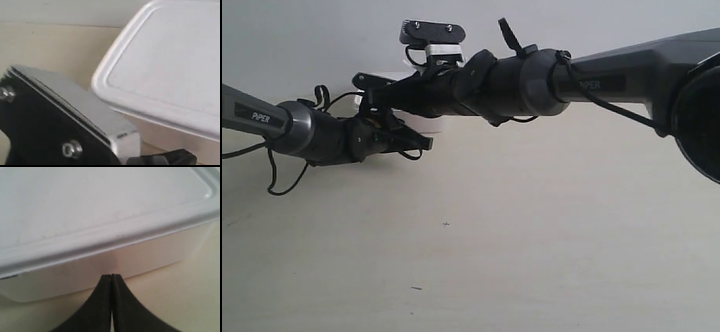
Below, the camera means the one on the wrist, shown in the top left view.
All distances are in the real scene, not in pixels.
[request] distance between the point at [87, 72] and the point at [101, 94]?
[reply] 12.2 centimetres
[request] distance between the point at [116, 62] and the point at [209, 13]?
[reply] 9.7 centimetres
[request] distance between the point at [170, 18] and the point at [202, 56]?
[reply] 6.4 centimetres
[request] camera to the point at [101, 94] distance pls
[reply] 27.2 centimetres
